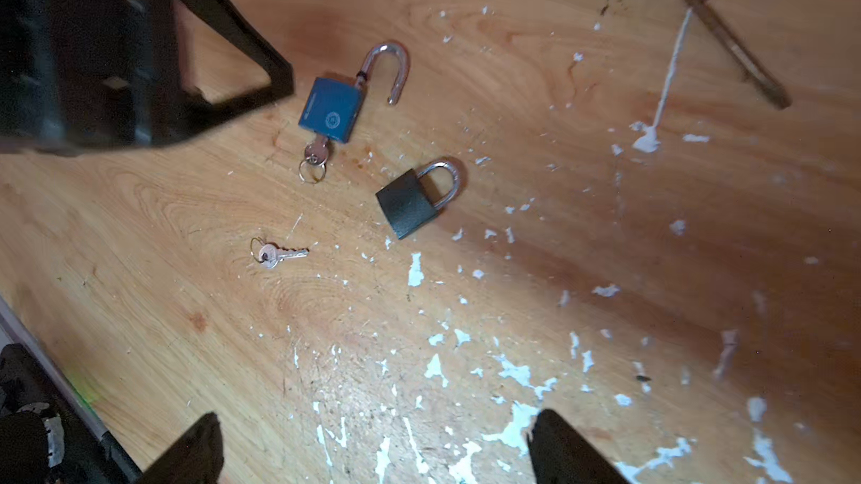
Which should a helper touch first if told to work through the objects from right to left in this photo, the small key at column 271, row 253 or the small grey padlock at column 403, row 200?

the small grey padlock

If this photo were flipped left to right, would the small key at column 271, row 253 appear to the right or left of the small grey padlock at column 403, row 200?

right

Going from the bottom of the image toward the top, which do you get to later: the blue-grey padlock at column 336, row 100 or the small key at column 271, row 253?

the blue-grey padlock

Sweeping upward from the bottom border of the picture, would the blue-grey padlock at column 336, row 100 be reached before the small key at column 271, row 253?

no

